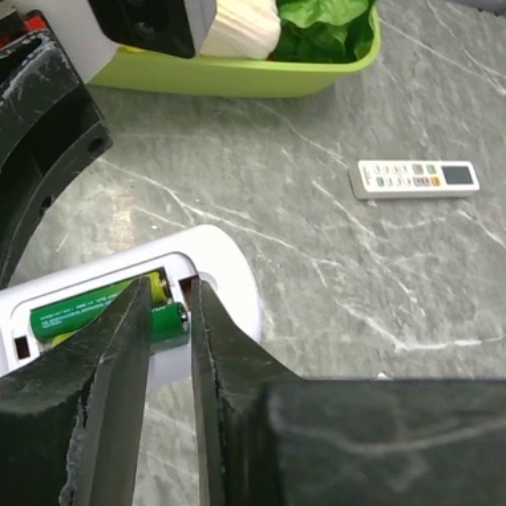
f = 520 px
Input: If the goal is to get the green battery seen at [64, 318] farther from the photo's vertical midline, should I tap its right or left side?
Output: right
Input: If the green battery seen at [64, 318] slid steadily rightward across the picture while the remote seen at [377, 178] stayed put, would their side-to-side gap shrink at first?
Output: yes
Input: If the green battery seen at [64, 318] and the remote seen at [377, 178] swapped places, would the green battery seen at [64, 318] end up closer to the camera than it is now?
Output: no
